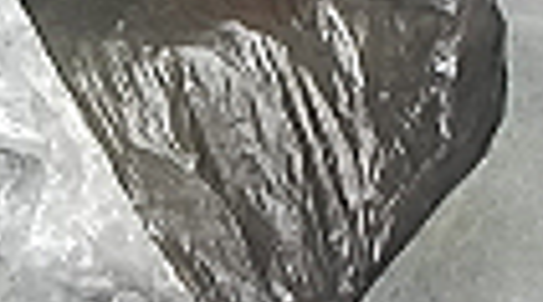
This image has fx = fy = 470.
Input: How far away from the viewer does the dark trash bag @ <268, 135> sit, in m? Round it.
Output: about 0.23 m
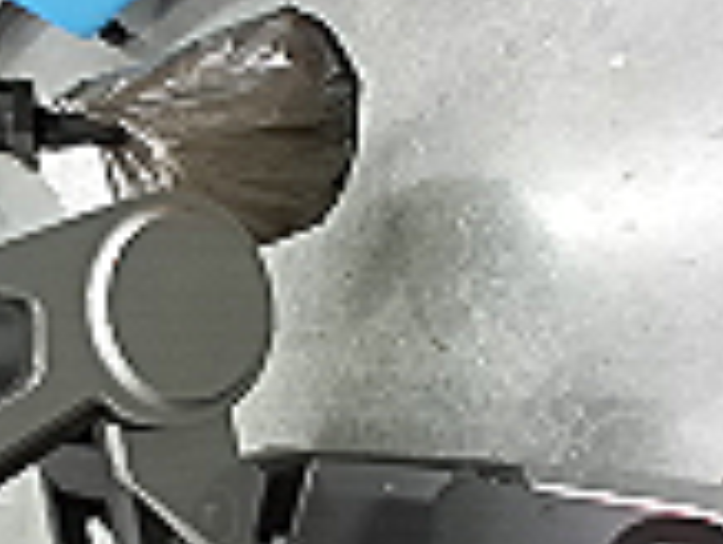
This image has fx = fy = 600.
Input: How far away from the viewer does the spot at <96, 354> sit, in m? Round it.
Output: about 0.31 m
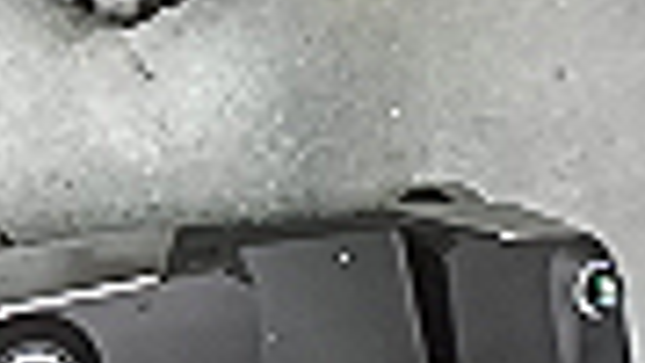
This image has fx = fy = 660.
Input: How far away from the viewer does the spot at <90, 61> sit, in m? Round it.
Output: about 0.69 m
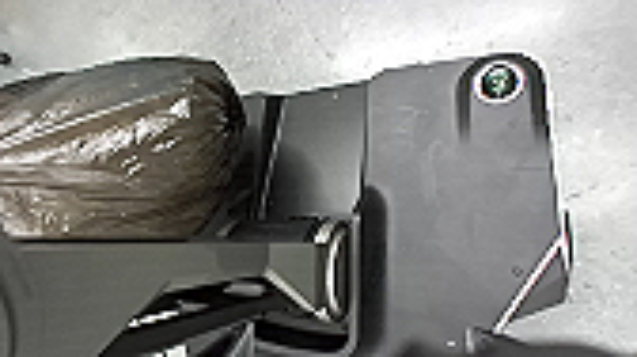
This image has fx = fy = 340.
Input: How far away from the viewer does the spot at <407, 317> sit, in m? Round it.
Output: about 0.41 m
